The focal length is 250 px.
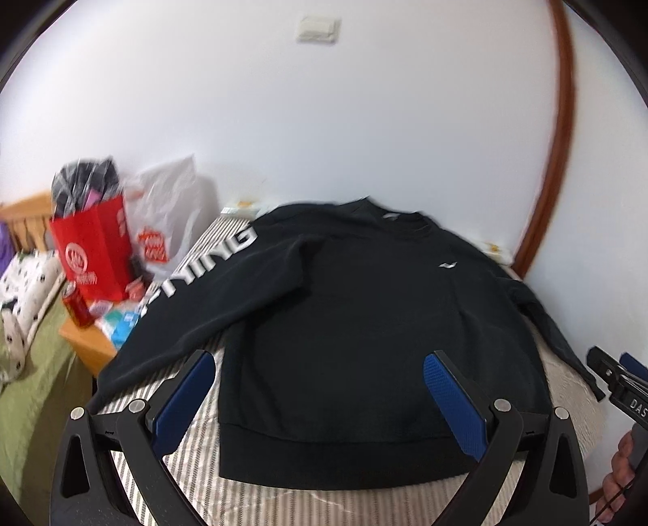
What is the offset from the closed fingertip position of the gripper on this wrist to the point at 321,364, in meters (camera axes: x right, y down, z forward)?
(0.000, 0.071, 0.170)

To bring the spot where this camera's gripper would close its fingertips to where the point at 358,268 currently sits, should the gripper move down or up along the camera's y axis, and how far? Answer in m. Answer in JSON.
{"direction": "up", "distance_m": 0.057}

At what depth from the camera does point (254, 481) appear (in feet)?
0.57

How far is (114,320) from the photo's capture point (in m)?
0.45

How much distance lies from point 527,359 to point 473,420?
44.0 centimetres

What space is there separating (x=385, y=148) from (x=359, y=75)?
19.9 cm

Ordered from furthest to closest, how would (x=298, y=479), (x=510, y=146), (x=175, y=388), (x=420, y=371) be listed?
(x=510, y=146)
(x=420, y=371)
(x=298, y=479)
(x=175, y=388)

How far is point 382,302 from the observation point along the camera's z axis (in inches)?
15.88

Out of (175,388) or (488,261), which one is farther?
(488,261)

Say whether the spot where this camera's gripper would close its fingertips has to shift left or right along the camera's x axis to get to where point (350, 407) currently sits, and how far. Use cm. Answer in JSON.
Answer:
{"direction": "right", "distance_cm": 3.3}

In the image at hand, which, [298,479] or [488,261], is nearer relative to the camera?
[298,479]

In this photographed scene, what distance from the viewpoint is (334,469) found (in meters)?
0.20

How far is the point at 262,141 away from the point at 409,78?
1.285 feet

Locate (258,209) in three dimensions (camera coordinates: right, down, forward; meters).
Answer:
(-0.155, -0.174, 0.586)

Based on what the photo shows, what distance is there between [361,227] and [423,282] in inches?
7.62

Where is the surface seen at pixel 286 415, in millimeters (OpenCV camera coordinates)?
(-38, 147, 240)

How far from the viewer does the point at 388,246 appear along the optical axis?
561 millimetres

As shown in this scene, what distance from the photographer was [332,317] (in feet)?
1.20

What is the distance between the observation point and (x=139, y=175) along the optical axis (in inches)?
16.23

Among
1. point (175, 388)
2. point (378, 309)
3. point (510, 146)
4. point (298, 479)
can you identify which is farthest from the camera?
point (510, 146)

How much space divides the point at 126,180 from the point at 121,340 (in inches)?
14.03

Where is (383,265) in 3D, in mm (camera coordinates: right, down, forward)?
(125, -30, 496)

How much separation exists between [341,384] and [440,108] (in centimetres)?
63.7

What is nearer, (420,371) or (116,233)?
(420,371)

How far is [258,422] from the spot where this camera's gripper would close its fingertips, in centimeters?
16.4

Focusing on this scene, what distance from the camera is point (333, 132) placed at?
513 millimetres

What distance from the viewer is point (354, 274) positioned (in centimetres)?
45.6
